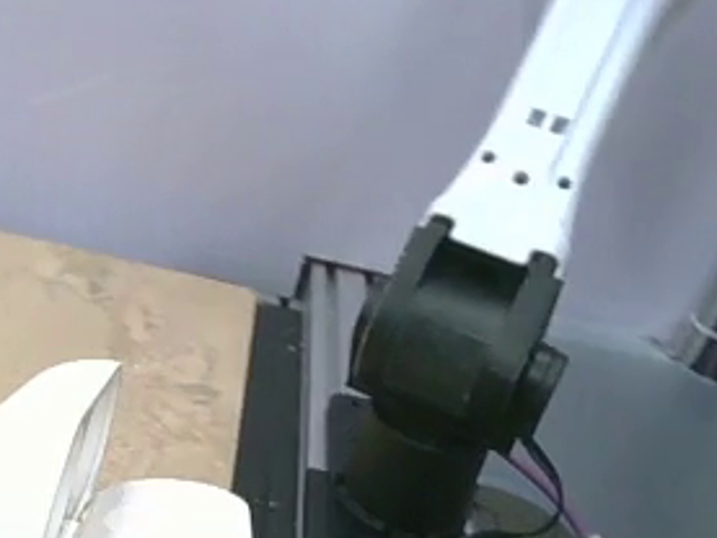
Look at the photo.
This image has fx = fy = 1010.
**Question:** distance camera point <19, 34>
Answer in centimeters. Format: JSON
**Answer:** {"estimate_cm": 69.0}

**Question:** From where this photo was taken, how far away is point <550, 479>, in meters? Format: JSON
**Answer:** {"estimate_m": 0.571}

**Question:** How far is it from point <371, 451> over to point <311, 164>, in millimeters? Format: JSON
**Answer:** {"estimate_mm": 305}

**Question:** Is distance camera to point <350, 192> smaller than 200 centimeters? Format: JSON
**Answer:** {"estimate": true}

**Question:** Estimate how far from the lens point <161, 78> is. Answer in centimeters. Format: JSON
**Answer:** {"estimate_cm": 70.6}

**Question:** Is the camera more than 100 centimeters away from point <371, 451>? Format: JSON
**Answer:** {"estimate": false}

